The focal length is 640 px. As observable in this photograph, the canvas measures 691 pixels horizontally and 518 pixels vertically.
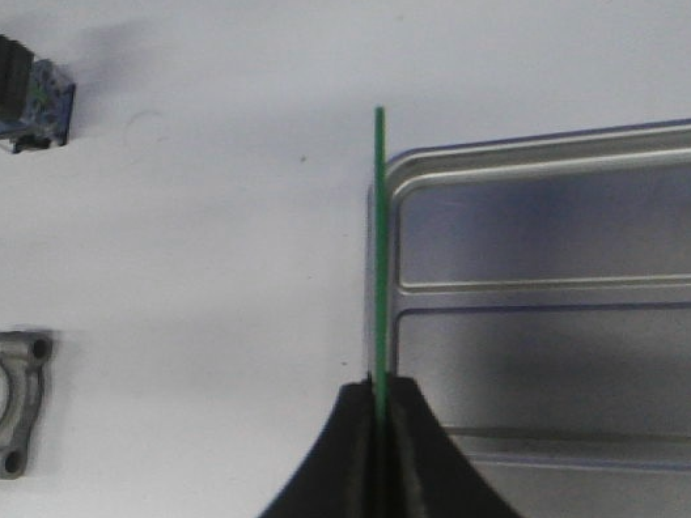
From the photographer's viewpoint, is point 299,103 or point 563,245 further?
point 299,103

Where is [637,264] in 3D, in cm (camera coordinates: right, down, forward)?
(8.8, 0.2, 19.3)

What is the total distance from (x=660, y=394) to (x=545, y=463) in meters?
0.038

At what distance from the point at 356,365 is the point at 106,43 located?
0.652 feet

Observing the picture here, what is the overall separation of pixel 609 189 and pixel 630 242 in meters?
0.019

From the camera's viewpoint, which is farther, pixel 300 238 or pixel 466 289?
pixel 300 238

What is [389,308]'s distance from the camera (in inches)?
8.42

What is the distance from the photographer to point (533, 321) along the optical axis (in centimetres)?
19.8

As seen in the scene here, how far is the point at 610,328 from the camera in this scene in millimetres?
190

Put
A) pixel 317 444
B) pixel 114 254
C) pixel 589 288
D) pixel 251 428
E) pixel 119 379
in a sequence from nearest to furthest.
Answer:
pixel 317 444
pixel 589 288
pixel 251 428
pixel 119 379
pixel 114 254

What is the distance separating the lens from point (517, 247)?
0.678 ft

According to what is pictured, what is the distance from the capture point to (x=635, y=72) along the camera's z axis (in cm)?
21.6

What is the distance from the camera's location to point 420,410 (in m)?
0.099

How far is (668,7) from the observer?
0.220 metres

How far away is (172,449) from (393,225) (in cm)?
10.9

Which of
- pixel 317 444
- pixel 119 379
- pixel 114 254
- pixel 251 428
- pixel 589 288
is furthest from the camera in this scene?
pixel 114 254

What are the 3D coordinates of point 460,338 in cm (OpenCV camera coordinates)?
(3.6, 2.5, 20.4)

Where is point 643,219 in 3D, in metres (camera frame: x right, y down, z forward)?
(0.092, -0.012, 0.197)

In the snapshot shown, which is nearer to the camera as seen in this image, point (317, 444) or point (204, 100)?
point (317, 444)

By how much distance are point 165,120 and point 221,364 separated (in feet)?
0.366

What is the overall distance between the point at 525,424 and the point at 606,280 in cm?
5.0

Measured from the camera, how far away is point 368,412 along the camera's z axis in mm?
99

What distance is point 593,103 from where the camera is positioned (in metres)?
0.217
